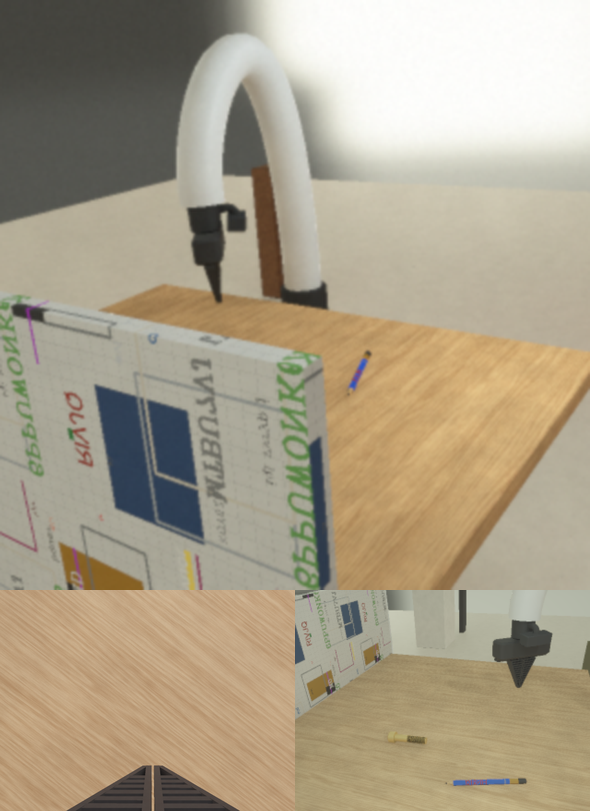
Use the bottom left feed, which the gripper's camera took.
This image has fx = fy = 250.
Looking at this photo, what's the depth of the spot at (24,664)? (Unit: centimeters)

Somewhere near 18.3 centimeters.

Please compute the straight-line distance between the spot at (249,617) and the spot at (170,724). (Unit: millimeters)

Roughly 95 millimeters in a straight line.

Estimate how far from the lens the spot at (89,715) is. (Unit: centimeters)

The depth is 18.5 centimeters.

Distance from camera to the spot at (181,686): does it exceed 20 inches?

nope

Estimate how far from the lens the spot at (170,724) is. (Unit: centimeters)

Roughly 18.5 centimeters.

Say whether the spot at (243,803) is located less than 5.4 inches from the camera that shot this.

nope

